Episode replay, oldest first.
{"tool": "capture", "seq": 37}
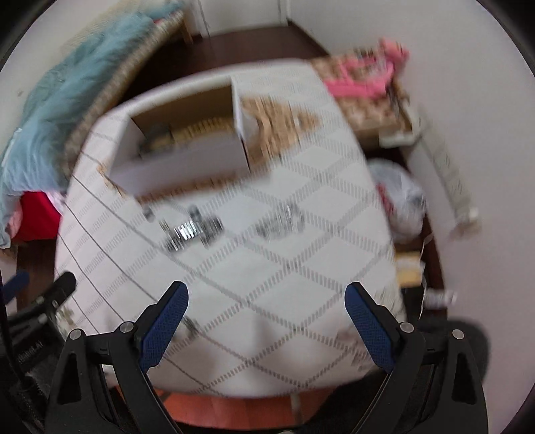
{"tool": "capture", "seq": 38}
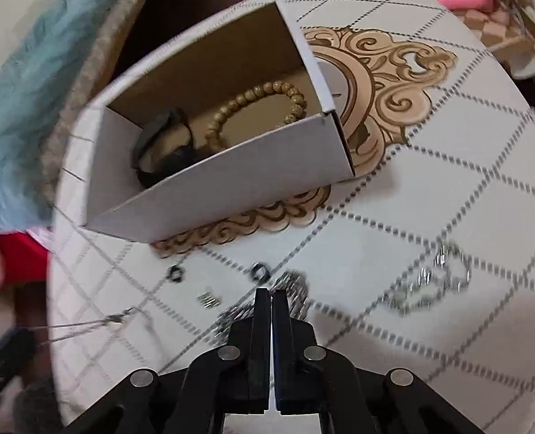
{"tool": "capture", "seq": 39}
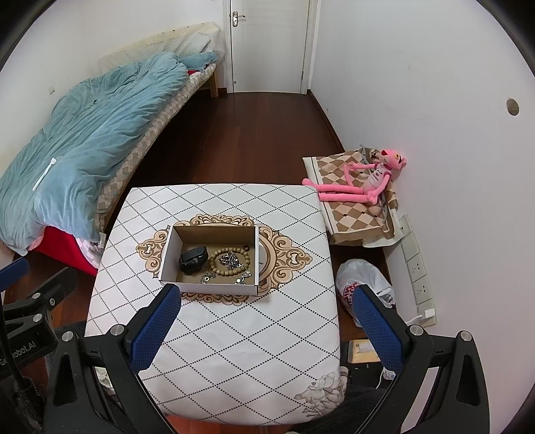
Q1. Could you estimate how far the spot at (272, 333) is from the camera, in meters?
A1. around 0.356 meters

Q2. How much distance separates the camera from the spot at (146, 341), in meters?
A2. around 0.067 meters

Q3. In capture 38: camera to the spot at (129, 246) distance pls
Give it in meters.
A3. around 0.245 meters

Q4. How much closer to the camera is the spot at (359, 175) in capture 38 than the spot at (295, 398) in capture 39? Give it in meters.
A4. 0.108 meters

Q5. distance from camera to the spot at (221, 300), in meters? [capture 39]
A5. around 0.390 meters

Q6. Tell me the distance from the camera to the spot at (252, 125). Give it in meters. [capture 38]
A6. around 0.217 meters

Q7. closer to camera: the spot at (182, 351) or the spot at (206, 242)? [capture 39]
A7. the spot at (182, 351)

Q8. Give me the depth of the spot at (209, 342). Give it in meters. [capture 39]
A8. around 0.340 meters

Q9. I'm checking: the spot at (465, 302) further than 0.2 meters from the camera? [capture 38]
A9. no

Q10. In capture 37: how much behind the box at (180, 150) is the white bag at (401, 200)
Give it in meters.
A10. around 0.316 meters

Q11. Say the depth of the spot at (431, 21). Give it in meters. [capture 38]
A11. around 0.177 meters

